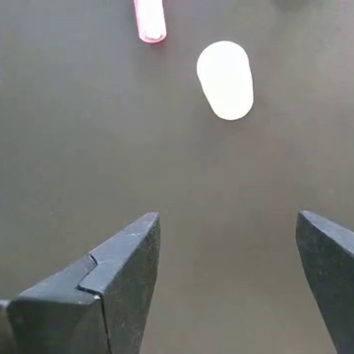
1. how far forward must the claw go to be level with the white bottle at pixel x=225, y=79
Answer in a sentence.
The gripper's remaining advance to be level with the white bottle at pixel x=225, y=79 is 10.6 cm.
